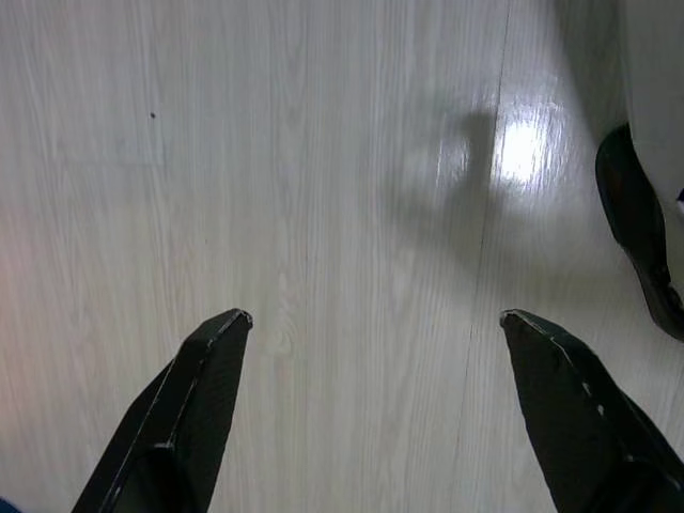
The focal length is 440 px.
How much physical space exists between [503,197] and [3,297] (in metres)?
0.81

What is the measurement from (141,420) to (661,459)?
0.263 ft

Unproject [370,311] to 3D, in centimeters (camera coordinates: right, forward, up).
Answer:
(3.0, 53.4, -7.1)

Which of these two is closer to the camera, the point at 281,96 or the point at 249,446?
the point at 281,96

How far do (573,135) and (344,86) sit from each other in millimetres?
246

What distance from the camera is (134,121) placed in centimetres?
58.6

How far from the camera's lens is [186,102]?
1.820ft

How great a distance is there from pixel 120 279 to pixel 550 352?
26.91 inches

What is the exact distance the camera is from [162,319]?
0.65m

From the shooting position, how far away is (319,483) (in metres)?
0.63

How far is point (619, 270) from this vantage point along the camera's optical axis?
453 mm

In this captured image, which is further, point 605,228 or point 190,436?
point 605,228

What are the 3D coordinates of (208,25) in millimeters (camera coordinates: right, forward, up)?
(-166, 523, 276)

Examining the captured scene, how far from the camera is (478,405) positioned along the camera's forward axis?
0.52m

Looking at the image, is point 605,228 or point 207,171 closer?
point 605,228

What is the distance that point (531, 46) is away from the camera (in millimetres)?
431

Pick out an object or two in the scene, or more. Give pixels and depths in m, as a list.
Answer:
- floor (322, 160): 0.512 m

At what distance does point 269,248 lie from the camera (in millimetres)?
556
